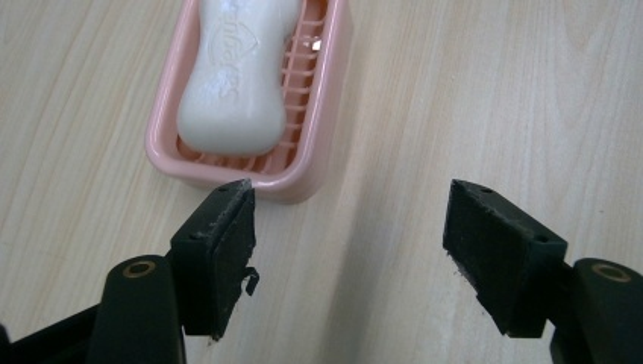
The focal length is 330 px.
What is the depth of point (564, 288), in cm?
6.7
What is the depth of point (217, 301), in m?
0.071
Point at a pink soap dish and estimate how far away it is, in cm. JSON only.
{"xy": [287, 172], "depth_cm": 14.5}
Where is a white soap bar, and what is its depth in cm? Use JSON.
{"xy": [231, 108], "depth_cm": 13.8}
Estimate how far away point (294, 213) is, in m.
0.176
